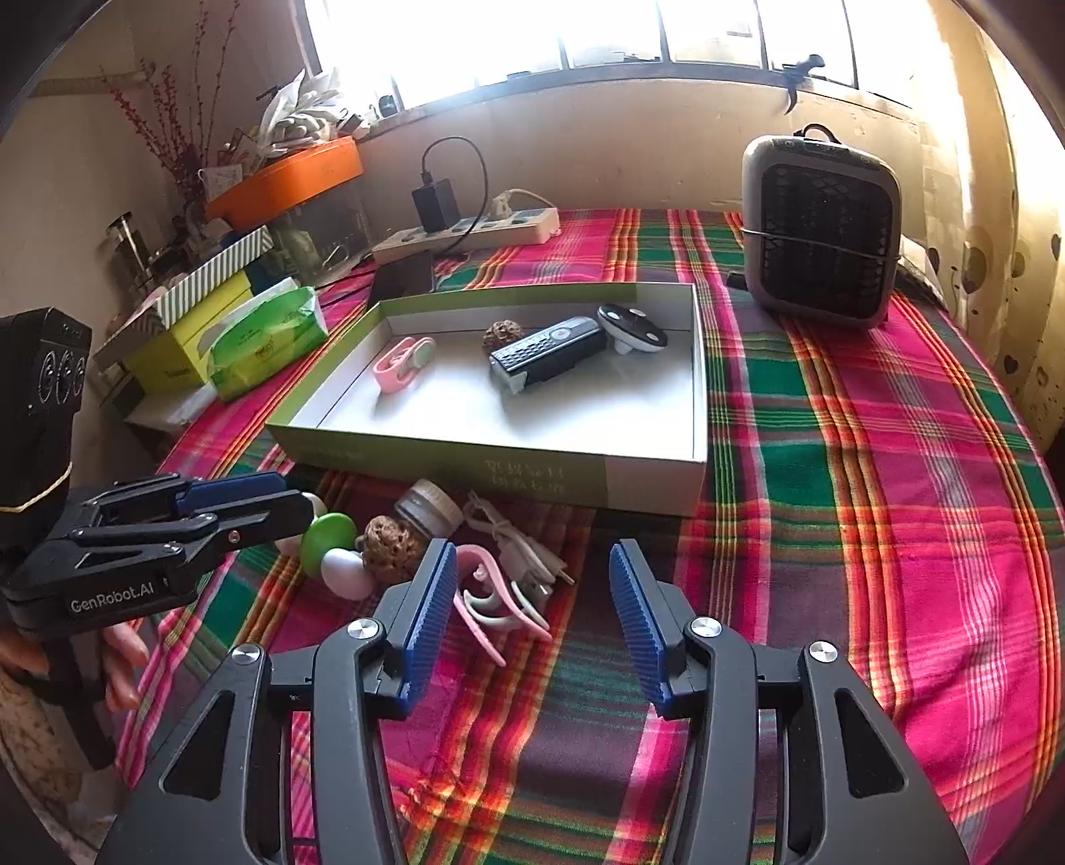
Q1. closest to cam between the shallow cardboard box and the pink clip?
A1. shallow cardboard box

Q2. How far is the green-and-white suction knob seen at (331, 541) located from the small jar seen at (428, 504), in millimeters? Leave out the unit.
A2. 51

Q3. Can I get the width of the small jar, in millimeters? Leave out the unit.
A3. 26

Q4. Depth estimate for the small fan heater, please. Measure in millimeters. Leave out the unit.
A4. 187

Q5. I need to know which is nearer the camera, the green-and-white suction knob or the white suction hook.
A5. green-and-white suction knob

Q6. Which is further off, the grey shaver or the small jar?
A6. grey shaver

